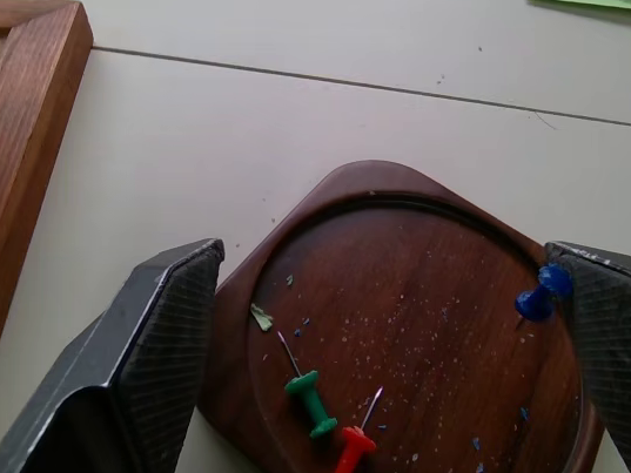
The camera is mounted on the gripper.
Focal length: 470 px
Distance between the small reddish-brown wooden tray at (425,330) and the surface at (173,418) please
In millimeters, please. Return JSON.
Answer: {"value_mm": 73}
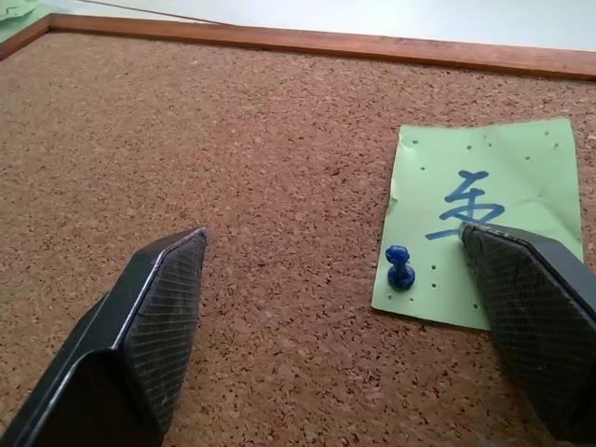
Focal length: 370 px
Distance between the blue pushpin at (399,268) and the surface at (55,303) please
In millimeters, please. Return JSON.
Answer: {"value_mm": 105}
